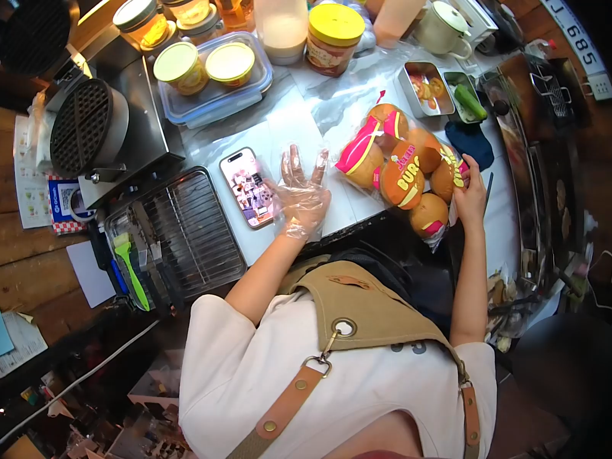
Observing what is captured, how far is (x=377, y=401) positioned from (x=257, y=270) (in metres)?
0.261

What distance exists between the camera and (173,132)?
16.25 inches

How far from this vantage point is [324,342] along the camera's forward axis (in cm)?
20.6

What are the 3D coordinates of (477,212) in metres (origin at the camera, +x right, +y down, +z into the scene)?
(0.298, -0.028, 0.327)

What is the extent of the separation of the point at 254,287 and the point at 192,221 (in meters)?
0.218

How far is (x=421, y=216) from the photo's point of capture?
0.434 m

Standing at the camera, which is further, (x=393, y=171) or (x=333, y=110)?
(x=333, y=110)

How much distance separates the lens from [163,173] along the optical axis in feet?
1.284

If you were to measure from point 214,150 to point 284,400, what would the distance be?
44.7 cm

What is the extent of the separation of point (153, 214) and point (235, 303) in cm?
31.6

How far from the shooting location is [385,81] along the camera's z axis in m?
0.445

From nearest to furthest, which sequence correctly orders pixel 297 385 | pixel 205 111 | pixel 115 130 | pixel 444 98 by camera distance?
pixel 297 385 → pixel 115 130 → pixel 205 111 → pixel 444 98

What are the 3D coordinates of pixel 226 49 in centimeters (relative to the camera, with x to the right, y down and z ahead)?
(-12.5, -30.8, 29.9)

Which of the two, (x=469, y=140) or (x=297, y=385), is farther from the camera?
(x=469, y=140)

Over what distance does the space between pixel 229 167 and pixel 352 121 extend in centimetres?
26.4

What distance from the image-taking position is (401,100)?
453 mm

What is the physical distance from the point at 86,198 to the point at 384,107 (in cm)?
64.3

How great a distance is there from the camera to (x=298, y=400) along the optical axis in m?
0.157

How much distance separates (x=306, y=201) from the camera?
0.379 meters

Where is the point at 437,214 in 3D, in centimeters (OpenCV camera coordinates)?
(27.1, -2.9, 42.8)

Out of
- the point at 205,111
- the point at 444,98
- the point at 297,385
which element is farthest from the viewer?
the point at 444,98

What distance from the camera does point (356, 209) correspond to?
1.543 feet
